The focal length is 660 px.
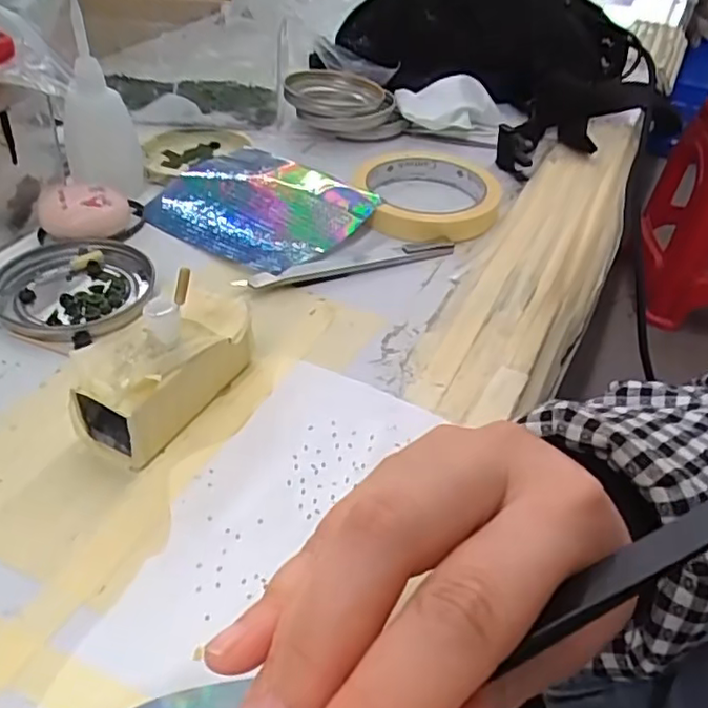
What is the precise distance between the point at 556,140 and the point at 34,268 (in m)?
0.405

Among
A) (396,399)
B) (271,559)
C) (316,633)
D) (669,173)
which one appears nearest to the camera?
(316,633)

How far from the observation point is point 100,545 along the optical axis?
9.37 inches

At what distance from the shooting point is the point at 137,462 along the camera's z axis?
10.30 inches

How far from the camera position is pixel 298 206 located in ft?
1.350

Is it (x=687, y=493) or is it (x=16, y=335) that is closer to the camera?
(x=687, y=493)

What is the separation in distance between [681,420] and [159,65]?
1.748 ft

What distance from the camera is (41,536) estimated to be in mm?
240

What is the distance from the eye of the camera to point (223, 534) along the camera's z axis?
0.243 m

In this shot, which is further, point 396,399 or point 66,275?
point 66,275

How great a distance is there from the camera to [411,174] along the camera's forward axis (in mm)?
471

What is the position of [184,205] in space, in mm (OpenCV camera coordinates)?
(-108, -94, 420)

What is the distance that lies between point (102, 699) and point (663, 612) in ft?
0.576

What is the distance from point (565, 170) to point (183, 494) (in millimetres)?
365

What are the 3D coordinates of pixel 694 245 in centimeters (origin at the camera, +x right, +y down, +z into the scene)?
(81.6, -26.0, 158.1)

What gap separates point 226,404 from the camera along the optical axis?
0.967 ft

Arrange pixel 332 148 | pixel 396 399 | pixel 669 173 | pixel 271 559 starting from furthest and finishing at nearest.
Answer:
1. pixel 669 173
2. pixel 332 148
3. pixel 396 399
4. pixel 271 559

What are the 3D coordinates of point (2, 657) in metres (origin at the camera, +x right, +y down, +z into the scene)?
(-0.109, 0.094, 0.205)

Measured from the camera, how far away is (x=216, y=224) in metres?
0.407

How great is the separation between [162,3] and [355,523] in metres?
0.558

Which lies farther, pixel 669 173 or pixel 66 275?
pixel 669 173

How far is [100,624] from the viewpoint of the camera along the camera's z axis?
0.704ft

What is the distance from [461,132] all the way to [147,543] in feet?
1.351
